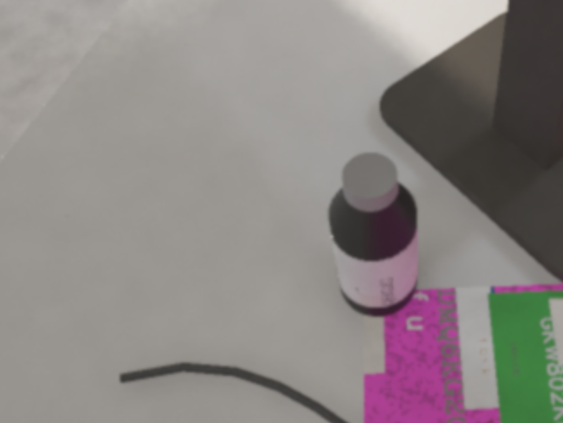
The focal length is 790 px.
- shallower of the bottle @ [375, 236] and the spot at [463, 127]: the bottle @ [375, 236]
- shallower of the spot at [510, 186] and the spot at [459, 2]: the spot at [510, 186]
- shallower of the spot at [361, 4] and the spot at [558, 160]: the spot at [558, 160]
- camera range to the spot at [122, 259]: 57cm
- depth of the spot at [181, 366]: 51cm
